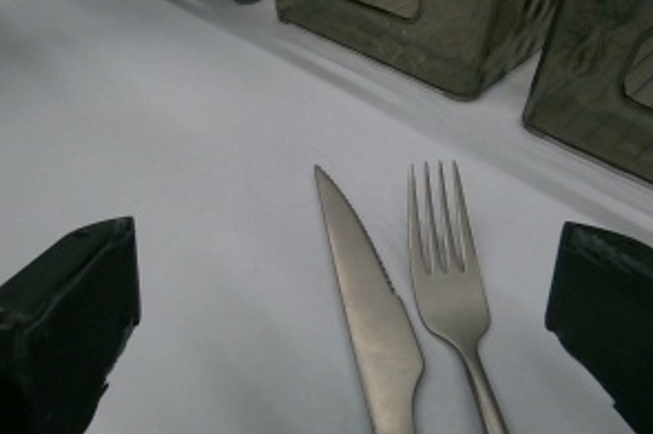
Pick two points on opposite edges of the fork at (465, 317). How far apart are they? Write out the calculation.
Real size ≈ 2.1 cm
Edge pixels: (426, 325), (487, 313)
Size in pixels = √((487 − 426)² + (325 − 313)²) = 62 px
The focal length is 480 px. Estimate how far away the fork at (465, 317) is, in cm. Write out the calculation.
Distance from the camera = focal length × real size / size in pixels = 480 × 2.1 / 62 = 16.3 cm
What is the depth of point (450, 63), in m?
0.23
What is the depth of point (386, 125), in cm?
23.1
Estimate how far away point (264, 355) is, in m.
0.16
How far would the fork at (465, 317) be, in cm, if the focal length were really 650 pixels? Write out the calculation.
Distance from the camera = focal length × real size / size in pixels = 650 × 2.1 / 62 = 22.0 cm
